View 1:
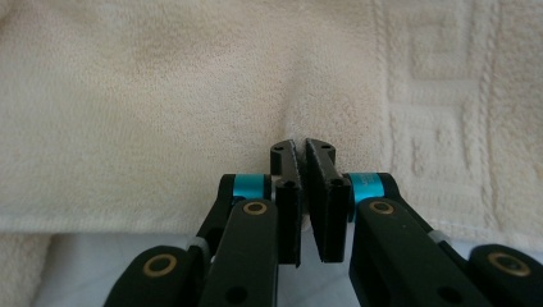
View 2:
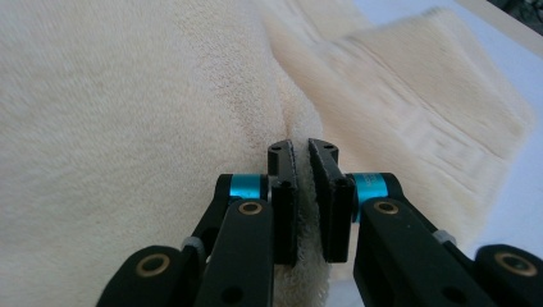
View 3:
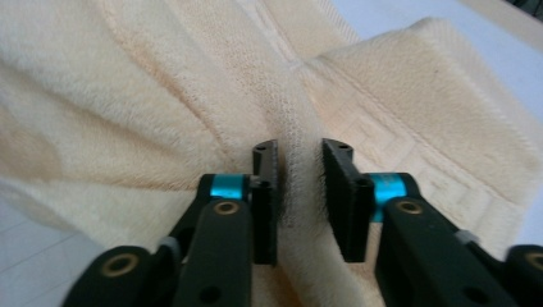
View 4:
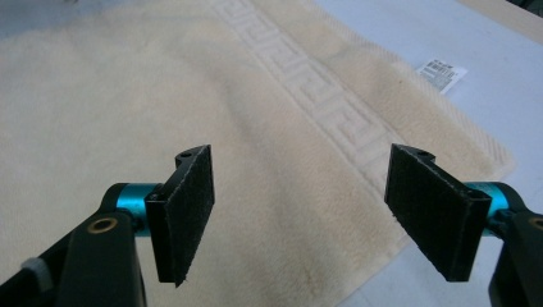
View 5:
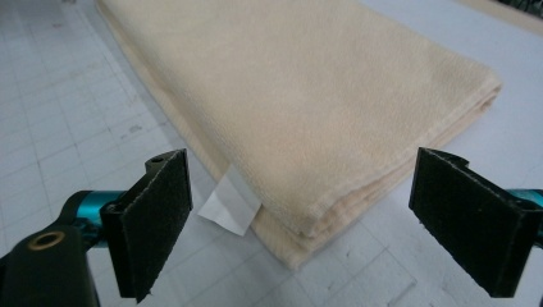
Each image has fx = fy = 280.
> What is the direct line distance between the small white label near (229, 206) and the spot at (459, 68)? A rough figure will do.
17 cm
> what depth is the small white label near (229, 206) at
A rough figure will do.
15 cm
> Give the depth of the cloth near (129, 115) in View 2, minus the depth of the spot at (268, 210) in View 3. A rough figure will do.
6 cm
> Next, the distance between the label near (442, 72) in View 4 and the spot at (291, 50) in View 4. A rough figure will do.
13 cm
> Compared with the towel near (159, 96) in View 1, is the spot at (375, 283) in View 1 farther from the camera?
no
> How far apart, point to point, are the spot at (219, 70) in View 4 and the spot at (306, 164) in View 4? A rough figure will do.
11 cm
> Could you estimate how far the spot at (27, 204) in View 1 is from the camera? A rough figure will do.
12 cm
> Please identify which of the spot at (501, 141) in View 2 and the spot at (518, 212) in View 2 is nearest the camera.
the spot at (518, 212) in View 2
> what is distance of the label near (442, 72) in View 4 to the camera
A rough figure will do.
23 cm
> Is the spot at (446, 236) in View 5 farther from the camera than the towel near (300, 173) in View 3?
no
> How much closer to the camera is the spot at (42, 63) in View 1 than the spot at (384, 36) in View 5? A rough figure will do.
6 cm
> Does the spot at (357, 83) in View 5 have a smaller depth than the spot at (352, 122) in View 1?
no
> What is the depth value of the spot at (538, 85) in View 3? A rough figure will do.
19 cm
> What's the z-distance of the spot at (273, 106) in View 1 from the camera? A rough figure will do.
16 cm
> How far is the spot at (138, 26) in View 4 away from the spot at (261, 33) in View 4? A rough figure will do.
13 cm
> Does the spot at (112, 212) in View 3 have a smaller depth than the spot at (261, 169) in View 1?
yes
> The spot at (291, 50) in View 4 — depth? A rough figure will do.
25 cm
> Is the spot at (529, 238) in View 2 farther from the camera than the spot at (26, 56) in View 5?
no
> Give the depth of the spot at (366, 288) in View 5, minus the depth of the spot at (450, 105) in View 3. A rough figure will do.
-3 cm
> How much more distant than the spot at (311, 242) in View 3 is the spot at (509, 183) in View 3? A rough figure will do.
5 cm
